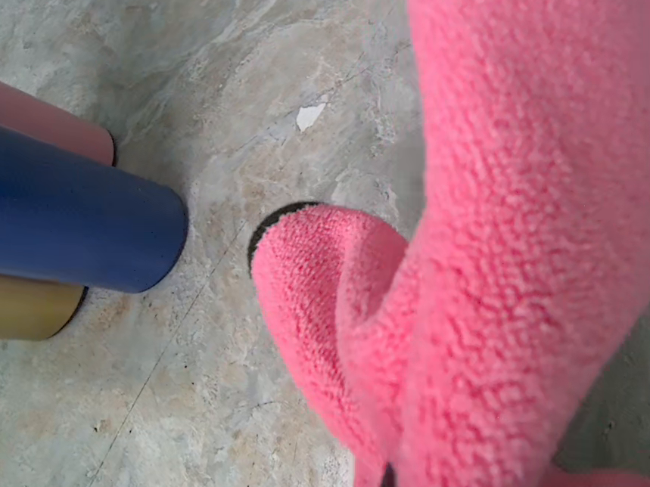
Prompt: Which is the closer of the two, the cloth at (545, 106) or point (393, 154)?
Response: The cloth at (545, 106).

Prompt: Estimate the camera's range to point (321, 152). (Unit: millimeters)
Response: 311 millimeters.

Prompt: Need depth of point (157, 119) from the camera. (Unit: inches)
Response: 15.4 inches.

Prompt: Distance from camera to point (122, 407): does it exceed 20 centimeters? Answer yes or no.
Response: Yes.

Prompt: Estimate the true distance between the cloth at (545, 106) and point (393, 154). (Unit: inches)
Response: 8.8 inches.

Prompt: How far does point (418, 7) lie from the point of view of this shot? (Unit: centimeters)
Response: 7.4 centimeters.

